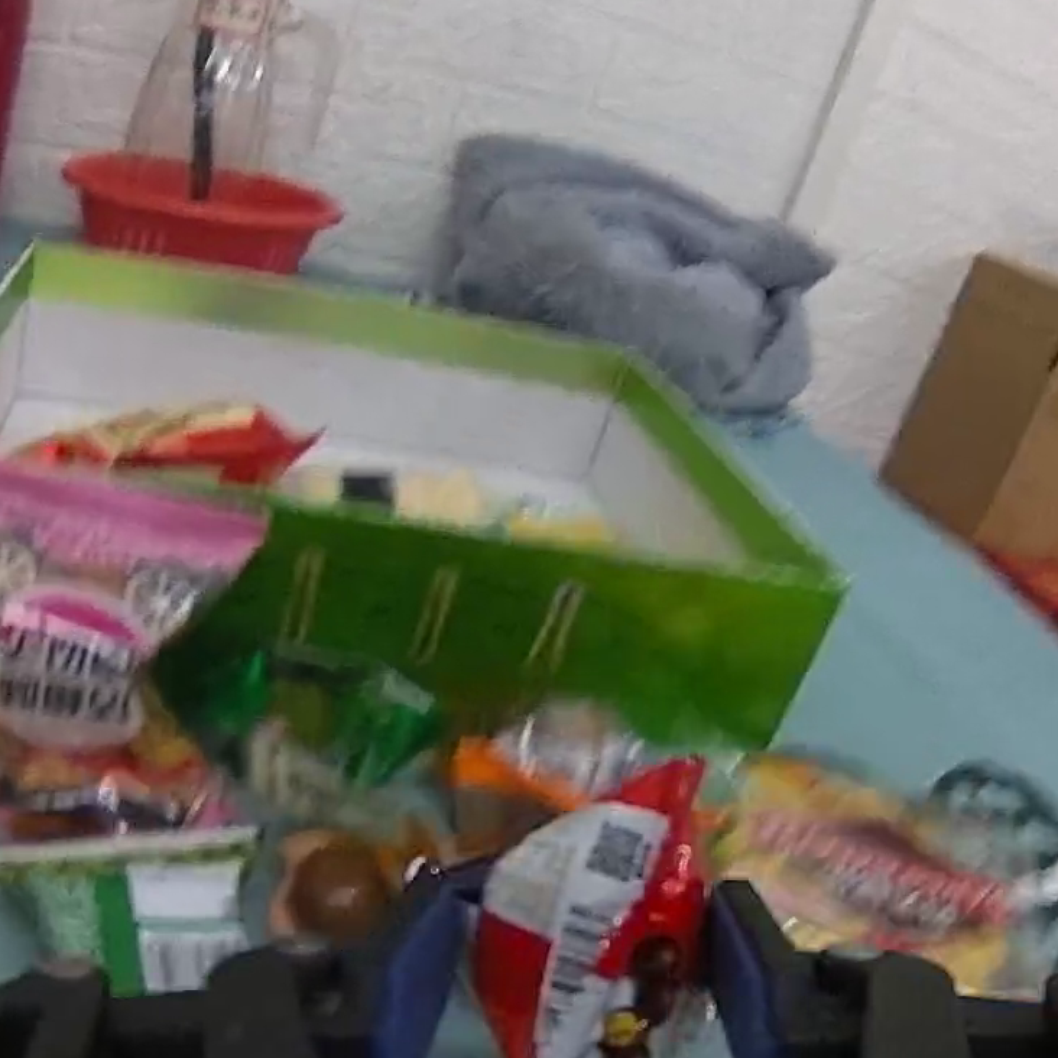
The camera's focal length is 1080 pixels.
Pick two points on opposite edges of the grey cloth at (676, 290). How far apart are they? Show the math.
Physical size ~ 27.8 cm
Opposite edges: (451, 200), (808, 343)
Size in pixels = sqrt((808 - 451)**2 + (343 - 200)**2) = 385 px
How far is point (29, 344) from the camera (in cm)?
39.0
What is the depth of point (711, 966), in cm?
12.7
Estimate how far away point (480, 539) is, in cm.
27.9
